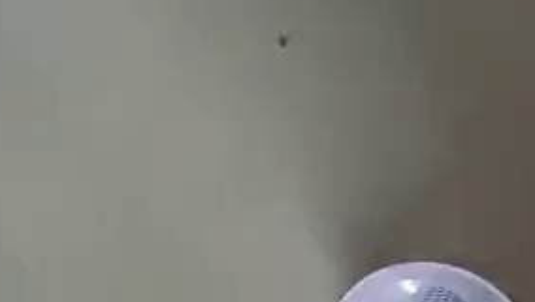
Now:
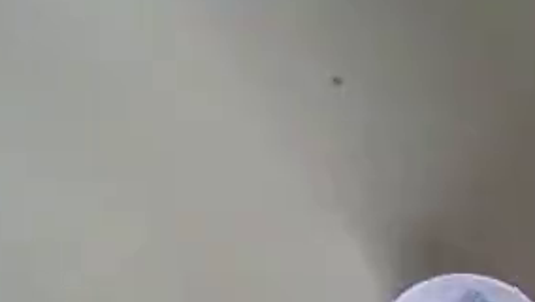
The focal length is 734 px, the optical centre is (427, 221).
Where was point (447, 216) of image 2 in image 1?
[405, 200]
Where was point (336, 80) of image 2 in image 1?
[282, 39]
